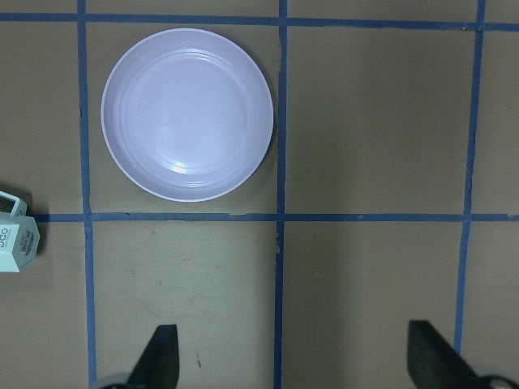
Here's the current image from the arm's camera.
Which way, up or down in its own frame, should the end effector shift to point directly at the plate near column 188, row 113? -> It's up in the gripper's frame.
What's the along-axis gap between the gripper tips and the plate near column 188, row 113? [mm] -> About 311 mm along the axis.
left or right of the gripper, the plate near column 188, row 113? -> My answer: left.
